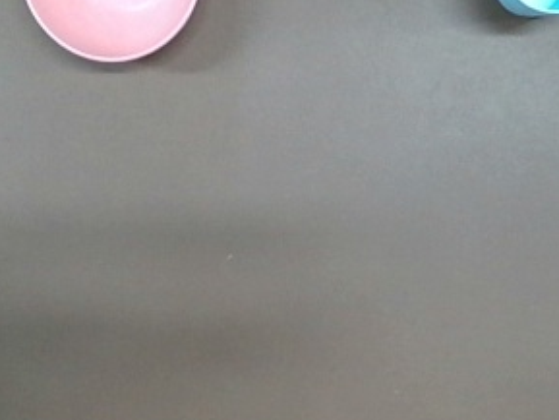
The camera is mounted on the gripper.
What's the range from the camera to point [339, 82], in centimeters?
58.7 centimeters
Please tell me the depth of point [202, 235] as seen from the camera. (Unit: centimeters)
61.1 centimeters
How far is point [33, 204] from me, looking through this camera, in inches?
24.4 inches
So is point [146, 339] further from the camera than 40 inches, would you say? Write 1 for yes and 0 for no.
0
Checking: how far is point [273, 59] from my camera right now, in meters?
0.590 meters
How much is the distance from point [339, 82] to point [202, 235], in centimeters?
16.4 centimeters
